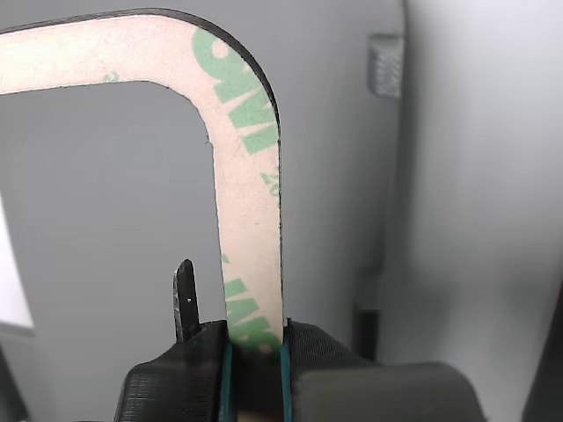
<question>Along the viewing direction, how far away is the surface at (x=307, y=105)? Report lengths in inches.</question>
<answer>Roughly 7.2 in from the viewpoint.</answer>
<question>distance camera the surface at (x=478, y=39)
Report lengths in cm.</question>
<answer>Somewhere near 19.4 cm.</answer>
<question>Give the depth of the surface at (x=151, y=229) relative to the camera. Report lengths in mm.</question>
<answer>Maybe 211 mm.</answer>
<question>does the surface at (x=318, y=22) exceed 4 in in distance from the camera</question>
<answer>Yes.</answer>
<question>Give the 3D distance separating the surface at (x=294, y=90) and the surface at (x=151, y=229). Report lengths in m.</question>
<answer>roughly 0.072 m</answer>
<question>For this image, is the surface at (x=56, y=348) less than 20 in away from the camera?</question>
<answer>Yes.</answer>
